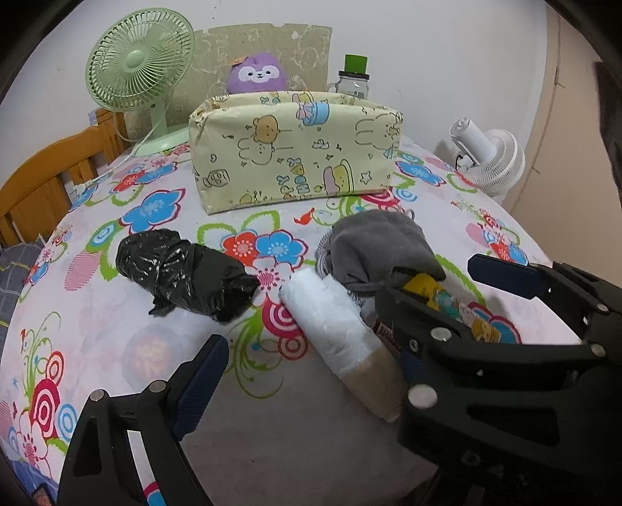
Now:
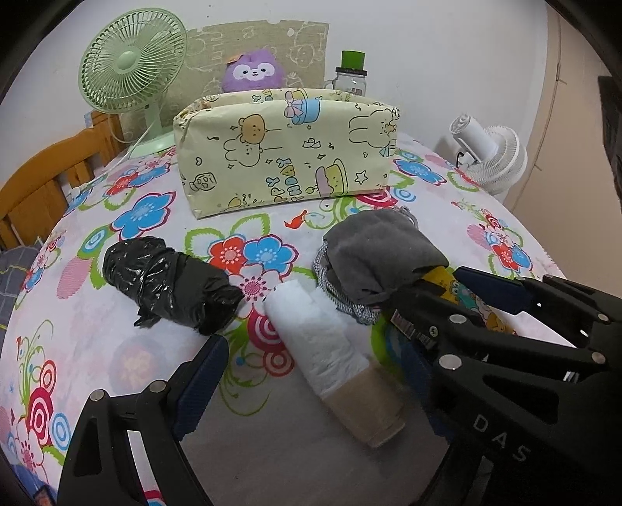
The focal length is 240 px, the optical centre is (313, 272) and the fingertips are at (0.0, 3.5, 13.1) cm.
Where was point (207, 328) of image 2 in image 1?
[223, 316]
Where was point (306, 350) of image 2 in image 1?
[321, 332]
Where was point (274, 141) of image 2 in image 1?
[285, 142]
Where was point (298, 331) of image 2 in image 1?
[313, 315]
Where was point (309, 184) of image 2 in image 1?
[317, 183]
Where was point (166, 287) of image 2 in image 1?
[184, 276]
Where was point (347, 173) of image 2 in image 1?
[353, 174]
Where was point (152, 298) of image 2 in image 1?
[169, 287]
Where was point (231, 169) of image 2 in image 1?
[243, 167]
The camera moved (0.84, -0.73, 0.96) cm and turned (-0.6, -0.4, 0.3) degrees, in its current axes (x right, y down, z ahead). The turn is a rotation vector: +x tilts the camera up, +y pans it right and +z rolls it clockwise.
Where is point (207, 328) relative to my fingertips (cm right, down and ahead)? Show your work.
In image 1: (223, 316)
Lens distortion: too large to triangulate
Depth by eye ≈ 11.6 cm
Right of the camera ≈ -5.7 cm
Down from the camera ≈ 3.0 cm
From the fingertips = (right, down, depth) - fingertips = (-5.7, 3.0, 11.6) - (0.0, 3.5, 13.1) = (-5.7, -0.5, -1.5) cm
Between the fingers? no
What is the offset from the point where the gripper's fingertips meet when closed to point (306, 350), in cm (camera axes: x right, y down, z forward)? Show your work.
In image 1: (321, 332)
Lens distortion: too large to triangulate
Depth by eye ≈ 11.3 cm
Right of the camera = (x - centre x) * depth / focal length = (306 - 313) * 11.3 / 240 = -0.3 cm
Down from the camera = (y - centre y) * depth / focal length = (350 - 272) * 11.3 / 240 = 3.7 cm
From the fingertips = (right, down, depth) - fingertips = (-0.3, 3.7, 11.3) - (0.0, 3.5, 13.1) = (-0.3, 0.2, -1.8) cm
Between the fingers? yes
